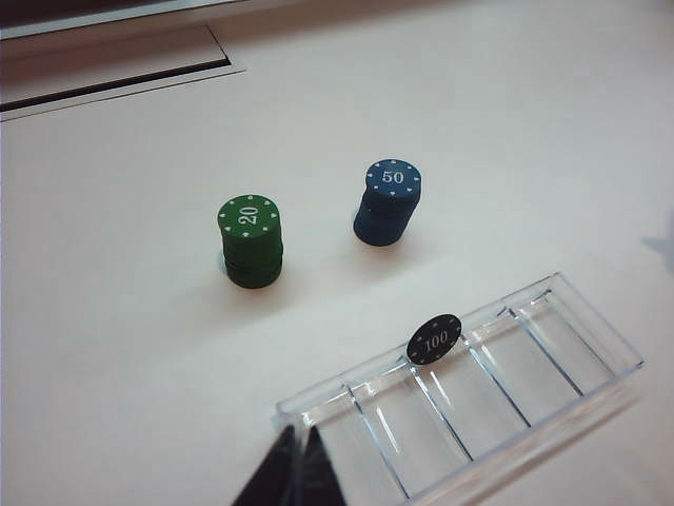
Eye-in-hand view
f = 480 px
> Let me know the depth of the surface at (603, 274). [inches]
13.8 inches.
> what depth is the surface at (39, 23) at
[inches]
21.2 inches.
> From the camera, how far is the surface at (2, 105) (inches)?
17.6 inches.
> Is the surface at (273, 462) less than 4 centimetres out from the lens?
No.
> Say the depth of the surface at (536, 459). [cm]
26.6 centimetres.
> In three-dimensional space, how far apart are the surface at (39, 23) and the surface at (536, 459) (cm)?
64.6 centimetres.
